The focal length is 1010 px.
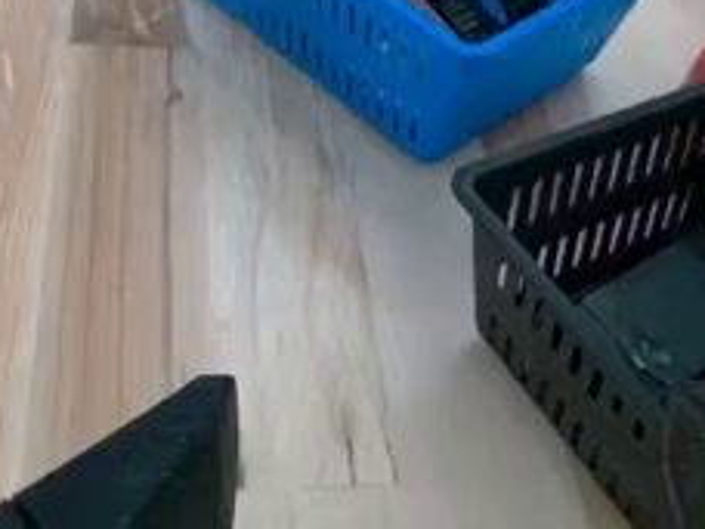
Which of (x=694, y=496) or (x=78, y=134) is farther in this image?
(x=78, y=134)

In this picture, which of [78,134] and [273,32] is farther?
[273,32]

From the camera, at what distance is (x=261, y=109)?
0.322m

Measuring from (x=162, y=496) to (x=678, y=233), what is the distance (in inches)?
9.60

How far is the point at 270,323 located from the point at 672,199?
4.68 inches

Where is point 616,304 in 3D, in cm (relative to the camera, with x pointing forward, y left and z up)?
(26.7, -7.0, -1.1)

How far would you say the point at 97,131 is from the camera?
306 millimetres

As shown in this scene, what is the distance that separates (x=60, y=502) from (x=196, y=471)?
1.5cm

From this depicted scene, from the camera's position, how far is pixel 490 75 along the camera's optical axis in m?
0.288

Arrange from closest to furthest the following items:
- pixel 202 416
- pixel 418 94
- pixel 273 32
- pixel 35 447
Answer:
pixel 202 416 < pixel 35 447 < pixel 418 94 < pixel 273 32

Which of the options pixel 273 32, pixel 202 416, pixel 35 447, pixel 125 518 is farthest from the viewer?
pixel 273 32

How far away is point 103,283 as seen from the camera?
0.880 feet

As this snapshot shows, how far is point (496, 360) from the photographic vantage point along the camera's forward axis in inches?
10.58

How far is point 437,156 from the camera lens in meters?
0.310

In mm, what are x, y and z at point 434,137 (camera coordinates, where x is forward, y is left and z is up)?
(302, -25, 38)

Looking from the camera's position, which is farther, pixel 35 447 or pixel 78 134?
pixel 78 134

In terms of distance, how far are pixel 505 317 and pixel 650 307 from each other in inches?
1.90

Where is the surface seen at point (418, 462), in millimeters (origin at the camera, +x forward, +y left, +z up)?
(246, -16, -48)

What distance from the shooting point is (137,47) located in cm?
33.3

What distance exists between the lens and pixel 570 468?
0.819 ft

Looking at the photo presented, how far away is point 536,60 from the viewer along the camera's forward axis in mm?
304

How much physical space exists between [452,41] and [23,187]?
0.419ft

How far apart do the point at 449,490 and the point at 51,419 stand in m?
0.097
